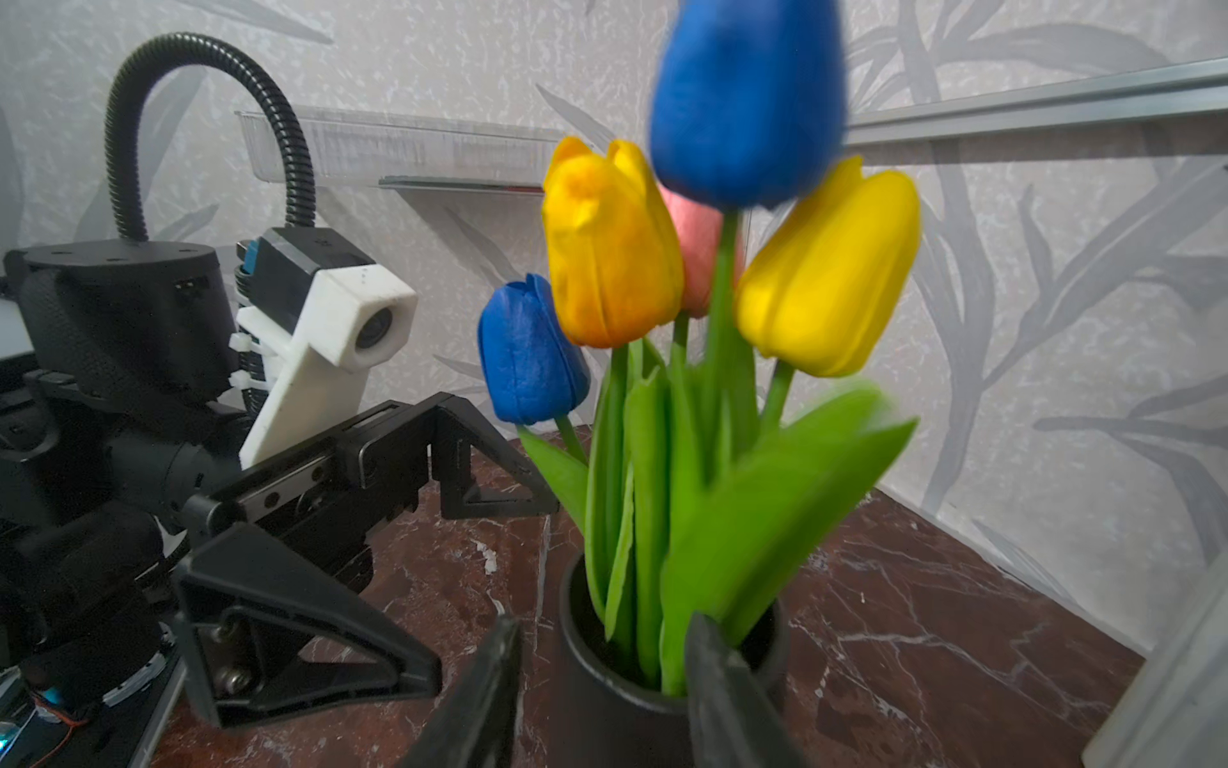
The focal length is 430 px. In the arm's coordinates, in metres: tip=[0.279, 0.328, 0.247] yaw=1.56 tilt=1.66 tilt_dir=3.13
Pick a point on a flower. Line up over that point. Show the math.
Flower: pixel (535, 369)
Going straight down, the gripper lands: below the picture
Gap right in the picture ≈ -0.019 m
Gap up in the picture ≈ 0.061 m
Picture right, in the arm's axes = (cos(yaw), sin(yaw)) = (cos(1.56), sin(1.56)) = (0.011, 1.000)
Picture up, in the arm's axes = (-sin(yaw), cos(yaw)) = (-1.000, 0.011)
Move = gap right × picture right + gap up × picture up = -0.019 × (0.011, 1.000) + 0.061 × (-1.000, 0.011) = (-0.061, -0.018) m
Target = tip + move = (0.279, 0.328) + (-0.061, -0.018) = (0.218, 0.310) m
Distance to move = √((-0.061)² + (-0.018)²) = 0.064 m
Lined up before the move (within 0.02 m)? 0.064 ≥ 0.02, so no
